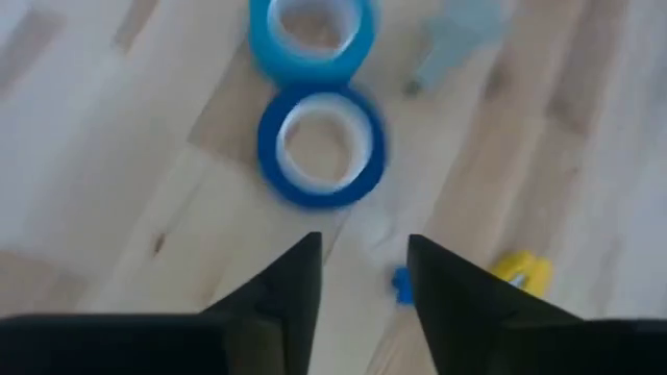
Q: What's the spacing between the jaw tips and the blue tape roll at [302, 194]?
a. 5cm
b. 3cm
A: a
